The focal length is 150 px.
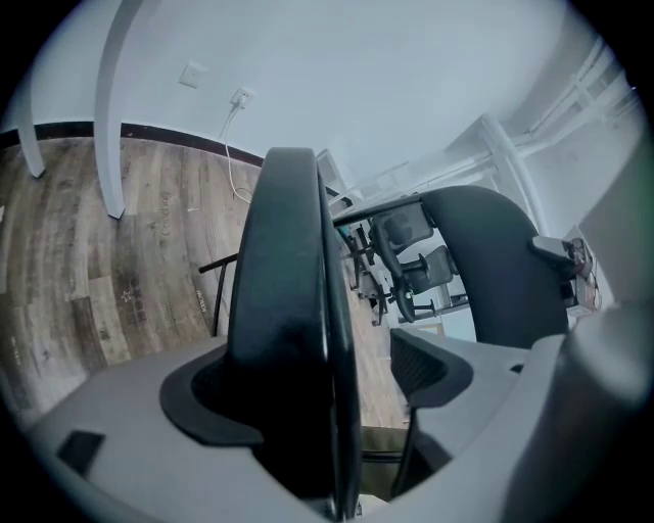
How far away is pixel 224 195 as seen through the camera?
70.5 cm

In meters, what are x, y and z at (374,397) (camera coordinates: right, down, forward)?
(0.519, 1.467, 1.242)

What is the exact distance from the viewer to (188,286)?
0.47 meters

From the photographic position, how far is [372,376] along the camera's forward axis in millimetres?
1331

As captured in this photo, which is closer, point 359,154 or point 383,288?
point 359,154

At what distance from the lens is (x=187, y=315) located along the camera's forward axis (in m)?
0.44

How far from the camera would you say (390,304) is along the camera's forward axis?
88.94 inches

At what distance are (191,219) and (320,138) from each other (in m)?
0.95

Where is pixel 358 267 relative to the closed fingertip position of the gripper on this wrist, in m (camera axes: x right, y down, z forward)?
(0.322, 0.033, 1.402)

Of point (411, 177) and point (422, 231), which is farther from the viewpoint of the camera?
point (411, 177)

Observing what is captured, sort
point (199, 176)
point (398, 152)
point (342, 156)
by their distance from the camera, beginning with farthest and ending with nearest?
1. point (398, 152)
2. point (342, 156)
3. point (199, 176)

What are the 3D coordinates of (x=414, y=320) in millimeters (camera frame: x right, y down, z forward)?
(982, 682, 1486)

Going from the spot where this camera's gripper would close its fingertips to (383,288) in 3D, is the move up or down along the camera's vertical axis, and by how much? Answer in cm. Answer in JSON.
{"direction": "down", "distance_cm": 35.9}

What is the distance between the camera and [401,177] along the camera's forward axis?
1886 millimetres

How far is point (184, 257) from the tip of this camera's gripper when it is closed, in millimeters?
685

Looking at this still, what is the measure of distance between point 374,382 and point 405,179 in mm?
2650

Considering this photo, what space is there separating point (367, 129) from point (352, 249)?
106.6 cm

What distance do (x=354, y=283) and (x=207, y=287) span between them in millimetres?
1346

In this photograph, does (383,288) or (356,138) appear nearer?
(356,138)

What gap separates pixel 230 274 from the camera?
63.2cm

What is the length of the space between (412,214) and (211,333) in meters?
1.91

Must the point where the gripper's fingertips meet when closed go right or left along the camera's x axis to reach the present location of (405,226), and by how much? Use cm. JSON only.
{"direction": "right", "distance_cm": 86.0}

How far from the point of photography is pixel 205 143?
600 millimetres

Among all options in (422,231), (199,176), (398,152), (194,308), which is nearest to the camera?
(194,308)

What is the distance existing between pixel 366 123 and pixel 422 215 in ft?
3.71

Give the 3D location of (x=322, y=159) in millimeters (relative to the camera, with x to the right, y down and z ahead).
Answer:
(-22, -823, 1151)

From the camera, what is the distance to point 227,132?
2.003 feet
